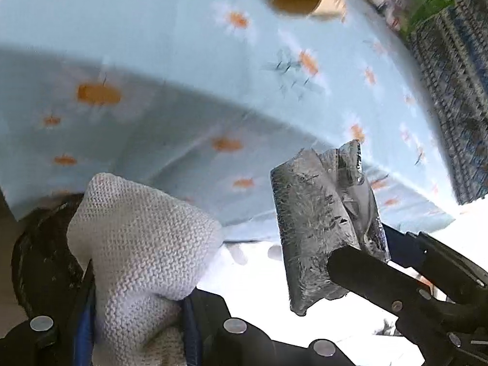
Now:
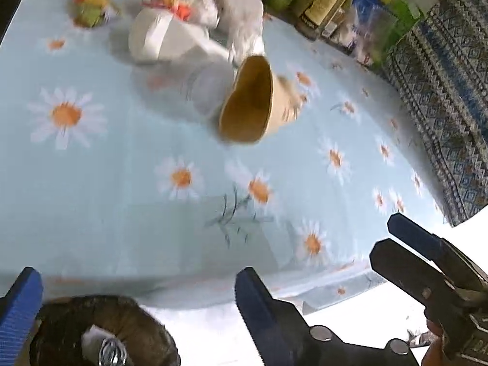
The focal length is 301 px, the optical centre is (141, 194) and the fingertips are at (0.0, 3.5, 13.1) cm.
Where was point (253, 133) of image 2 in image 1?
[306, 5]
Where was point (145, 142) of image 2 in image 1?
out of view
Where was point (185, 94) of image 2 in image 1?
out of view
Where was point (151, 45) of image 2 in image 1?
out of view
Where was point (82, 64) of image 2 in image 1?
out of view
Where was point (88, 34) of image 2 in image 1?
out of view
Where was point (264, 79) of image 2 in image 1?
out of view
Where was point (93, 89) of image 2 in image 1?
out of view
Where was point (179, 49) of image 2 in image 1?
out of view
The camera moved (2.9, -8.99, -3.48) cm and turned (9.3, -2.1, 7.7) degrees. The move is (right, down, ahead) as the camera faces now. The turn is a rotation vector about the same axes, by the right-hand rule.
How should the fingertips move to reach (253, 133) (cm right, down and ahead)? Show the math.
Match in image 1: (306, 5)
Lens distortion: too large to triangulate
Depth ≈ 24.1 cm
Right of the camera ≈ 9.6 cm
Down from the camera ≈ -5.2 cm
Offset = (right, down, depth) − fingertips = (9.6, -5.2, 24.1) − (0.0, 3.5, 13.1) = (9.6, -8.7, 11.0) cm
Between the fingers? no
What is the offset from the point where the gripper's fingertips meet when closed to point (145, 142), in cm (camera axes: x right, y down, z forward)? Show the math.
Match in image 1: out of view, so can't triangulate
Depth ≈ 23.7 cm
Right of the camera = (x − centre x) × depth ÷ focal length = (145 − 141) × 23.7 ÷ 301 = 0.3 cm
Down from the camera = (y − centre y) × depth ÷ focal length = (142 − 194) × 23.7 ÷ 301 = -4.1 cm
Offset = (right, down, depth) − fingertips = (0.3, -4.1, 23.7) − (0.0, 3.5, 13.1) = (0.3, -7.6, 10.6) cm
Between the fingers? no
